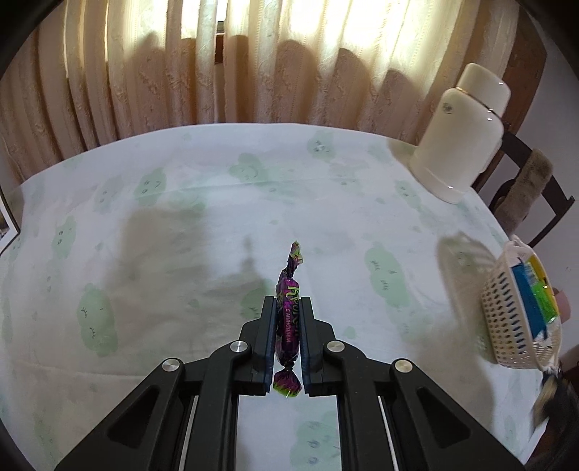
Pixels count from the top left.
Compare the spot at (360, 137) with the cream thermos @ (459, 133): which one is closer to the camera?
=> The cream thermos @ (459, 133).
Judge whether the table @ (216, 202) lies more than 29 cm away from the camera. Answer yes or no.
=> No.
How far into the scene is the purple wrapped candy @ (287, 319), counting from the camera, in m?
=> 0.101 m.
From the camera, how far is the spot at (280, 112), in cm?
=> 72.6 cm.
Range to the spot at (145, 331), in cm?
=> 13.9 cm.
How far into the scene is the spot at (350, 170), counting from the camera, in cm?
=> 29.7 cm.
